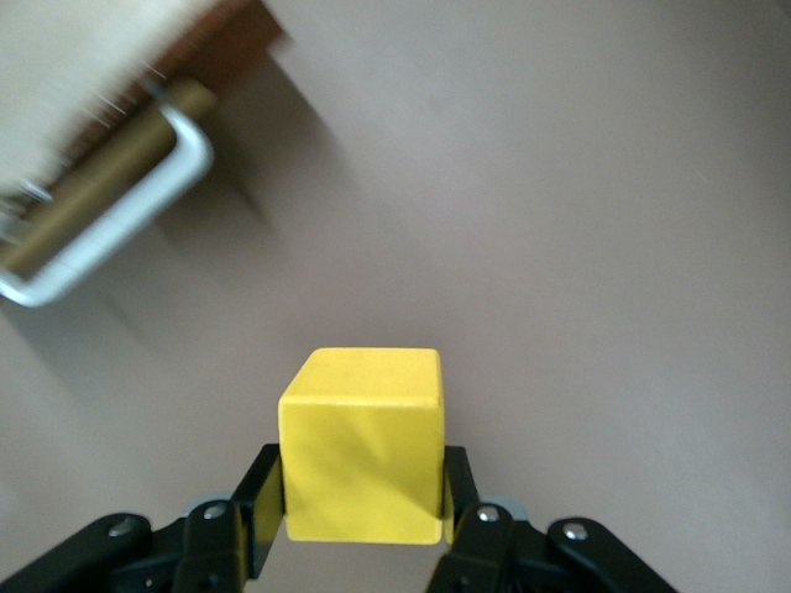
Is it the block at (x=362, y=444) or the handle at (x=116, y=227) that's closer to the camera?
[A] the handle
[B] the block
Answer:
B
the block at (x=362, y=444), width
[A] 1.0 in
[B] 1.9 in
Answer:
B
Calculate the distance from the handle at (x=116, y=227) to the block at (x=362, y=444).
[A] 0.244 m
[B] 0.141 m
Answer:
A
